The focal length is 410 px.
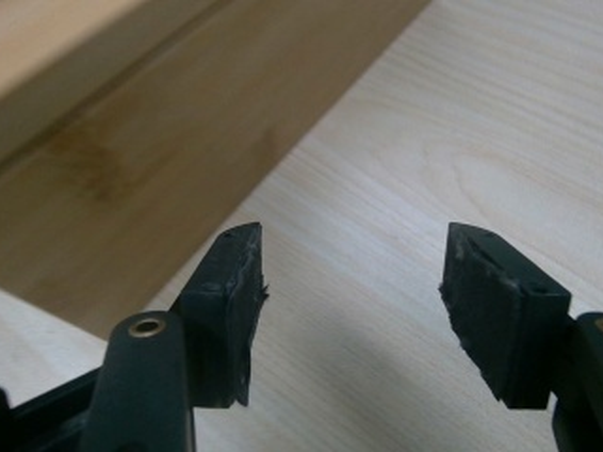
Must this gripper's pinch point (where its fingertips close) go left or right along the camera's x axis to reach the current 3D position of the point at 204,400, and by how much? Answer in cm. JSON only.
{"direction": "left", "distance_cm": 3.1}

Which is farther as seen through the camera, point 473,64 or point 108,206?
point 473,64

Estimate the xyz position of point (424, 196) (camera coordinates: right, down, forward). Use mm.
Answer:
(48, -11, 158)

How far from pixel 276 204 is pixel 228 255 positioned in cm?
7.6

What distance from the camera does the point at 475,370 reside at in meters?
0.125

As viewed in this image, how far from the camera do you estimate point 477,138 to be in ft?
0.559

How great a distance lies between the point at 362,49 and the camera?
6.97 inches

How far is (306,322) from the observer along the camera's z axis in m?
0.136

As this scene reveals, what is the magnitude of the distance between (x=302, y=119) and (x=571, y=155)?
11.2 centimetres

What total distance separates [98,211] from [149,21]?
46 mm

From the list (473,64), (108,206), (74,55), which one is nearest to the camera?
(74,55)

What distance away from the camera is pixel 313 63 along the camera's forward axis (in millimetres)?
149

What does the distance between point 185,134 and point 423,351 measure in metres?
0.097

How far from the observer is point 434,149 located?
0.169m

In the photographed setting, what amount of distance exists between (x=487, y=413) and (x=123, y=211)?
4.66 inches

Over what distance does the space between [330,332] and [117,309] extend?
2.64 inches

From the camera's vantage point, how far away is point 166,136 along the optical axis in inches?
4.21

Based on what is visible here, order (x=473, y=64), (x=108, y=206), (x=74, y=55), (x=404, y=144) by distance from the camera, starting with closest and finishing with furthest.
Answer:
(x=74, y=55)
(x=108, y=206)
(x=404, y=144)
(x=473, y=64)

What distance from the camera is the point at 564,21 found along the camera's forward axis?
20.5 cm

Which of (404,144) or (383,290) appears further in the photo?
(404,144)

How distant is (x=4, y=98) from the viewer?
0.070m

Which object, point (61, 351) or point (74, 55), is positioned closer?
point (74, 55)

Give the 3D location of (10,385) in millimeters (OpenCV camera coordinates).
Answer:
(-91, 50, 131)

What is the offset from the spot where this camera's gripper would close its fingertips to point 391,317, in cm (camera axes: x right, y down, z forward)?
(1.6, 2.4, 2.3)

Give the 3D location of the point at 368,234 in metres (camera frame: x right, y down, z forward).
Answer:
(0.025, 0.003, 0.151)

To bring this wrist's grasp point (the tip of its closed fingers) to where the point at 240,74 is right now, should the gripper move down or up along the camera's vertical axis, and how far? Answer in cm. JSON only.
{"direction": "up", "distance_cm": 5.0}

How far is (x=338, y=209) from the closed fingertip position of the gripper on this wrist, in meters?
0.046
